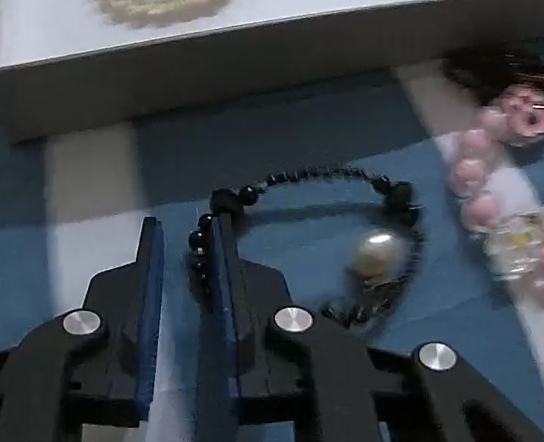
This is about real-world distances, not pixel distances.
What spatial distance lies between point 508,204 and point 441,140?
1.33 inches

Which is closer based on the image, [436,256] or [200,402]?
[200,402]

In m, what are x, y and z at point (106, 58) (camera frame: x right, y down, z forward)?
(-0.045, -0.044, 0.116)

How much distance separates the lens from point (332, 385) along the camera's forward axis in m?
0.071

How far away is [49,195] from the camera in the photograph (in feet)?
0.429

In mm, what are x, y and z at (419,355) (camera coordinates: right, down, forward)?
(26, 24, 78)

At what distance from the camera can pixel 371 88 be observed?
0.538ft

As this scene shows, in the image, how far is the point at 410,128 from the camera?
15.8cm

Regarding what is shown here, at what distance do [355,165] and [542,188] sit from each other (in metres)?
0.075

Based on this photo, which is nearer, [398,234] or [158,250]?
[158,250]

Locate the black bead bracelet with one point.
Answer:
(310, 244)

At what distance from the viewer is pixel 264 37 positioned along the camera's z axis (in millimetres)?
129

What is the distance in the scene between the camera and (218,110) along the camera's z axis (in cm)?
15.1

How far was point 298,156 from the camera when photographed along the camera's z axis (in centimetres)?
14.8

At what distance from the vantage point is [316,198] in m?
0.142

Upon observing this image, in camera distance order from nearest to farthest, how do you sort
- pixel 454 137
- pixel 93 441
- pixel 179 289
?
1. pixel 93 441
2. pixel 179 289
3. pixel 454 137

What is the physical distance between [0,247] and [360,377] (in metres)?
0.106

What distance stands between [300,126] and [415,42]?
0.055 meters
